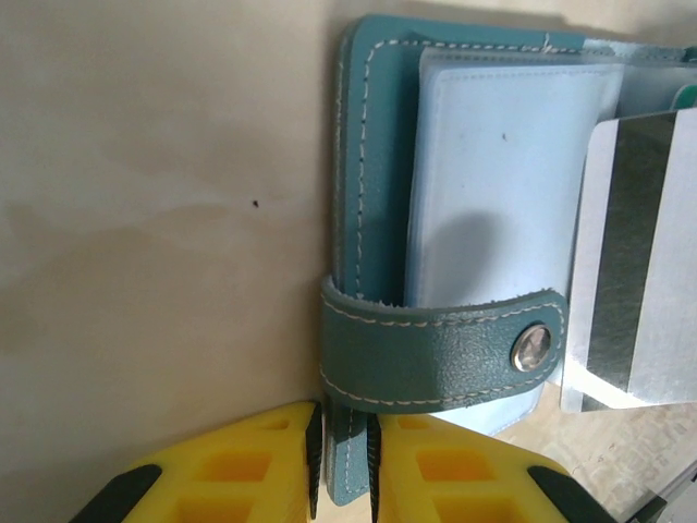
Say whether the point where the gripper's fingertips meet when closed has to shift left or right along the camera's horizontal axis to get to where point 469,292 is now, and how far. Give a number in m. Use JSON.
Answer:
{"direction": "right", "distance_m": 0.025}

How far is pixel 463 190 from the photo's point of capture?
0.07 metres

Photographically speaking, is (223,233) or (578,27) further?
(578,27)

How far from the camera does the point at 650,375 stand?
4.71 inches

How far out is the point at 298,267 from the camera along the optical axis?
0.248 ft

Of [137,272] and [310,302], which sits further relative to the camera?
[310,302]

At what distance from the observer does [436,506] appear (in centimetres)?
5.6

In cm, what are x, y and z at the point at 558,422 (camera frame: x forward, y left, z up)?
(18.7, -9.5, -6.9)

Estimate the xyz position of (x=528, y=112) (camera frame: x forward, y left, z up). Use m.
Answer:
(0.078, -0.034, 0.028)

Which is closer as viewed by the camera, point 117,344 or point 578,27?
point 117,344

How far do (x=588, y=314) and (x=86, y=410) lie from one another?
11.4 cm

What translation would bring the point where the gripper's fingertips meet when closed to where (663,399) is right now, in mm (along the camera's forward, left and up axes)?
(29, -93, -5)

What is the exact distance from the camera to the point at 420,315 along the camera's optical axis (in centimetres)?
6.9

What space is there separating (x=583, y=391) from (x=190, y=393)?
109 mm

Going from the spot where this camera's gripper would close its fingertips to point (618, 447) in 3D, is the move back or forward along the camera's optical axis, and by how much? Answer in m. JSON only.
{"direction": "forward", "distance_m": 0.178}

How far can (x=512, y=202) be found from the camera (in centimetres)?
8.3

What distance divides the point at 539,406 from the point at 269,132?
0.15 metres

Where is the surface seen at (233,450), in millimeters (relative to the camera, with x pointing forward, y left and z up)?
(71, 18, -31)

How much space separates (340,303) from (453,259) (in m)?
0.02

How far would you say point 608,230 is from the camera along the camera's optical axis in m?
0.10

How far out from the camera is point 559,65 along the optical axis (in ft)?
0.26

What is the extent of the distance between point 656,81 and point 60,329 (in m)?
0.13

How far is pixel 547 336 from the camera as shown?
81 millimetres

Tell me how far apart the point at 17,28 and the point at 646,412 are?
0.35 meters

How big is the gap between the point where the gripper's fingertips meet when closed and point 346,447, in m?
0.006
